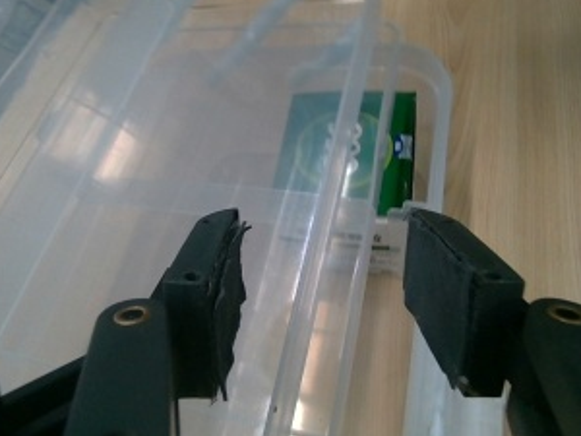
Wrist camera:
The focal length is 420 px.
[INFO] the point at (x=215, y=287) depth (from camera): 7.9 cm
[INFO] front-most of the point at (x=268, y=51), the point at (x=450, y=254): the point at (x=450, y=254)
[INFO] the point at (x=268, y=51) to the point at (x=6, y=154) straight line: 29.2 cm
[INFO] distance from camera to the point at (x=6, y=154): 43.0 cm
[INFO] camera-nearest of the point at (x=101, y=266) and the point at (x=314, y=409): the point at (x=314, y=409)
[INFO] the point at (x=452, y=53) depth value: 35.5 cm
